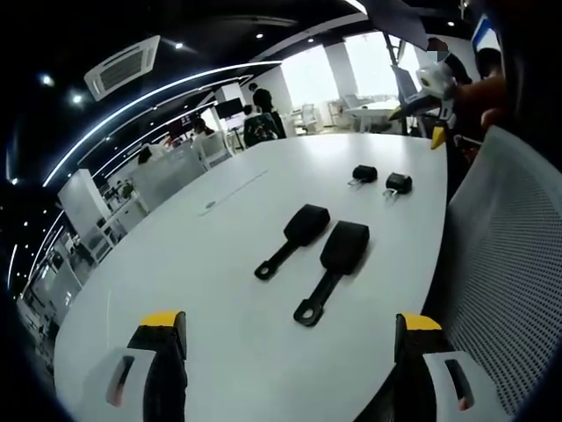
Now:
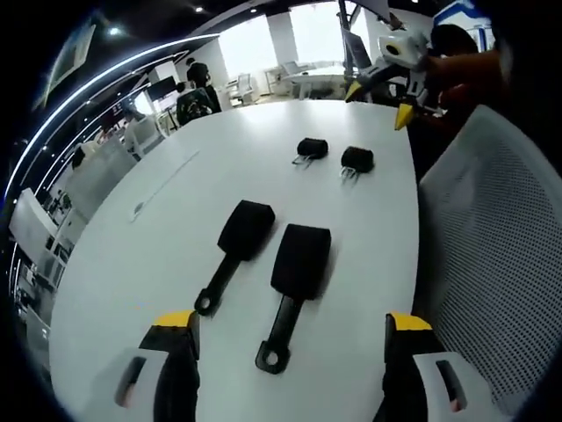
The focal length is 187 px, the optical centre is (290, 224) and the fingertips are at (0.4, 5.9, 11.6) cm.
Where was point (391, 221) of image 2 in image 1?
[419, 230]
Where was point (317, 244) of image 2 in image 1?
[358, 236]
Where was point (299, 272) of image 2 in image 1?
[341, 251]
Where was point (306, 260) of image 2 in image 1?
[348, 244]
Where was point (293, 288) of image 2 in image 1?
[336, 265]
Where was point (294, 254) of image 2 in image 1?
[340, 241]
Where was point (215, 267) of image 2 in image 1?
[278, 248]
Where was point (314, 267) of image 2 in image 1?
[354, 251]
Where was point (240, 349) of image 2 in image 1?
[282, 305]
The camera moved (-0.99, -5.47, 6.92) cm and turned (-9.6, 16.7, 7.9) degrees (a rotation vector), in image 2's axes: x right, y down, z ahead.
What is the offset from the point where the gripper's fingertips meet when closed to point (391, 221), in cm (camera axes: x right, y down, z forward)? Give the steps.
Same point in image 1: (419, 230)
Lens distortion: too large to triangulate
Estimated depth: about 21.5 cm
Right of the camera: about 12.9 cm
Down from the camera: about -0.3 cm
From the fingertips = (right, down, depth) - fingertips = (12.9, -0.3, 21.5) - (0.4, 5.9, 11.6) = (12.5, -6.2, 9.9) cm
Would closing now pinch that exact spot? no
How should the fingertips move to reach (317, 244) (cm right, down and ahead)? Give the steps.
Same point in image 1: (358, 236)
Lens distortion: small
Corrected for the turn = (358, 236) rotated by (9.6, -16.7, -7.9) degrees = (300, 199)
Disparity in y = 199 - 244 = -45 px
Pixels from centre = 199 - 224 = -25 px
Depth = (focal length * move down - pixels from centre * move ahead) / disparity = (187 * (-5.47) - (-25) * 6.92) / (-45) = (-1022.89 - (-173)) / (-45) = -849.89 / (-45) = 18.9 cm
Right of the camera = (x - centre x) * depth / focal length = (317 - 290) * 18.9 / 187 = 2.7 cm
Down from the camera = (y - centre y) * depth / focal length = (244 - 224) * 18.9 / 187 = 2.0 cm
From the fingertips = (right, down, depth) - fingertips = (2.7, 2.0, 18.9) - (0.4, 5.9, 11.6) = (2.3, -3.9, 7.3) cm
Would closing now pinch that exact spot? no
